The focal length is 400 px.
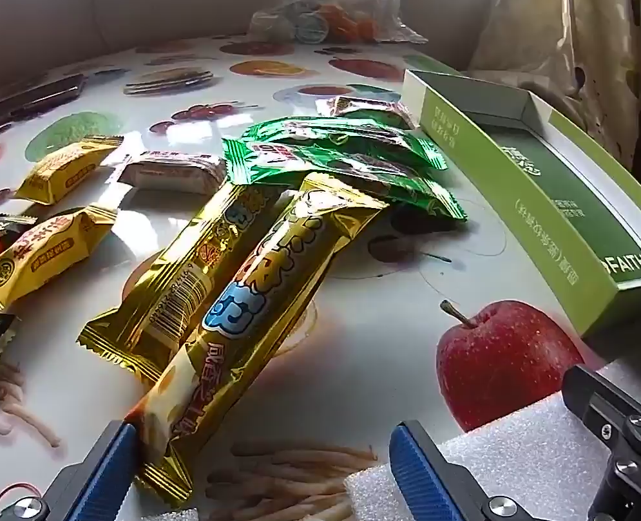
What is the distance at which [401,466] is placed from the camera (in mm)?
101

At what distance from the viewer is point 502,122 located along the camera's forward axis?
33.8cm

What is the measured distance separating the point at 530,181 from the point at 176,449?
0.680 ft

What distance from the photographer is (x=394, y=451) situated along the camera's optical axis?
10.8 cm

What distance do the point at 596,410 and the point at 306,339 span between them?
0.378ft

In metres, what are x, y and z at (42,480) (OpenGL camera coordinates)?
(-0.092, -0.071, -0.093)

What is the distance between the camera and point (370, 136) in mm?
246

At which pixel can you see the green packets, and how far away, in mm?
(341, 161), 206 mm

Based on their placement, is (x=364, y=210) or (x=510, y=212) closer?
(x=364, y=210)

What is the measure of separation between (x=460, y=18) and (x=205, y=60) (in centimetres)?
55.9

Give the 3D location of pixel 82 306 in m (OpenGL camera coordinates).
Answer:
(-0.101, -0.017, -0.147)

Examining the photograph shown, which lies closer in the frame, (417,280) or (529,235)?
(417,280)

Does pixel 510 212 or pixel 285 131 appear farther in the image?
pixel 285 131

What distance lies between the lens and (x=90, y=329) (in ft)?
0.390

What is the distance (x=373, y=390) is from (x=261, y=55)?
0.437 metres

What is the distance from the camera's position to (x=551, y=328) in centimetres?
16.7

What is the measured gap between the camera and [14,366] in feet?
0.398

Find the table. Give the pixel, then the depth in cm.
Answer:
(393, 342), 15.2 cm

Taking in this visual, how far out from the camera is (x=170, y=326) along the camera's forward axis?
126 millimetres
